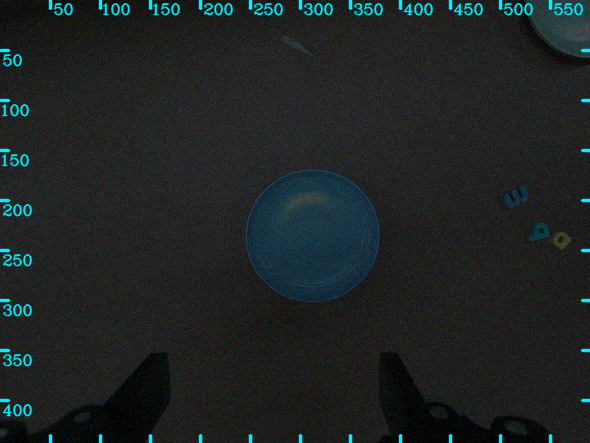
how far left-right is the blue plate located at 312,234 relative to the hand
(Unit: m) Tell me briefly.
That's 0.033 m right.
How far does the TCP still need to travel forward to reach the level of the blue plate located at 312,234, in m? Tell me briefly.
0.383 m in the pointing direction.
